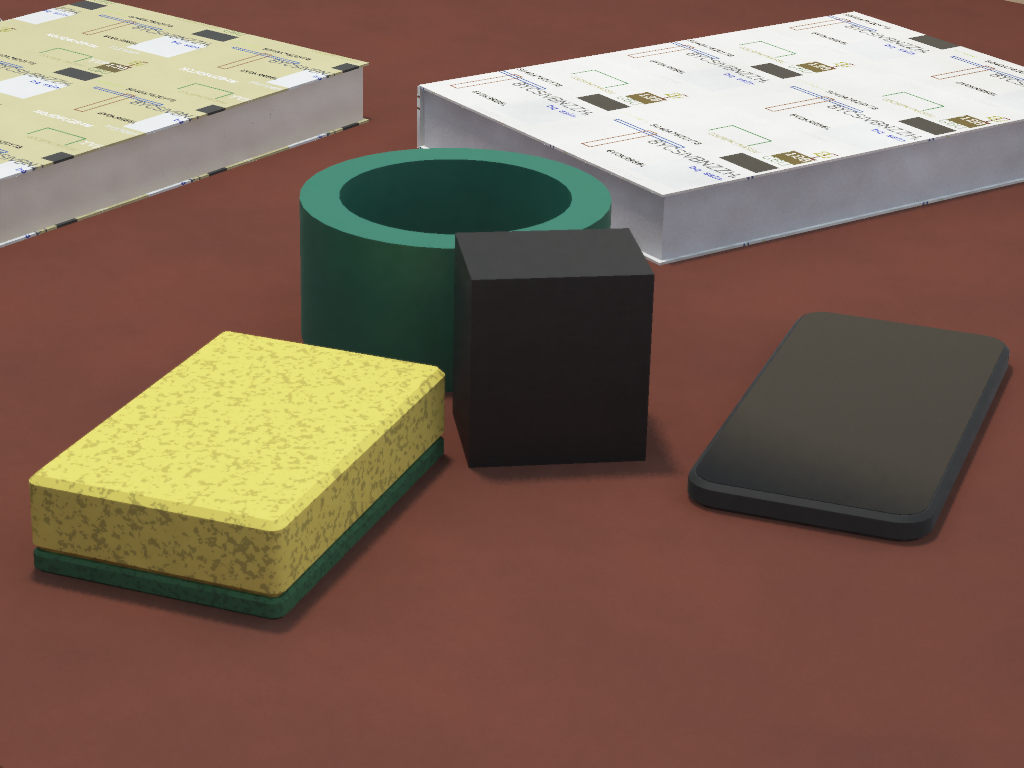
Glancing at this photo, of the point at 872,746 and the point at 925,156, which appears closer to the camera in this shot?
the point at 872,746

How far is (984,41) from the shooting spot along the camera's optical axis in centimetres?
116.6

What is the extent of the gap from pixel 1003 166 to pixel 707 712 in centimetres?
43.6

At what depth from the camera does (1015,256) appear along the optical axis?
2.912ft

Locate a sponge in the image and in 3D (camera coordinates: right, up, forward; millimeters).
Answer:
(239, 473), at (-72, -24, 638)

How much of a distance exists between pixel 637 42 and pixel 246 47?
0.21 meters

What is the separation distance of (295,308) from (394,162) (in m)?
0.06

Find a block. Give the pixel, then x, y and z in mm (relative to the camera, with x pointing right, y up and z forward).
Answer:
(551, 347), at (11, 11, 698)

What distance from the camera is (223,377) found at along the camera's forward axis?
697 mm

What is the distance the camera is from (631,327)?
69.9 cm

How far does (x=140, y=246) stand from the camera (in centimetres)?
87.7

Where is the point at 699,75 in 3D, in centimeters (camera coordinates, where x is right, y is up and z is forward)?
(7.8, 12.8, 100.3)

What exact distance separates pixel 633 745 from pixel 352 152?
0.46 m

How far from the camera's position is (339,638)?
61.5 centimetres

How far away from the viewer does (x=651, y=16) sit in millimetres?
1196

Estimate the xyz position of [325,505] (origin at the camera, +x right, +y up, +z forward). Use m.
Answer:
(-0.049, -0.032, 0.637)

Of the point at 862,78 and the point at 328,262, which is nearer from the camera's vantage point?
the point at 328,262

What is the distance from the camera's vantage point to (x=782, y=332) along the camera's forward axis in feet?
2.67

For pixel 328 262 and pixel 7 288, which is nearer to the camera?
pixel 328 262
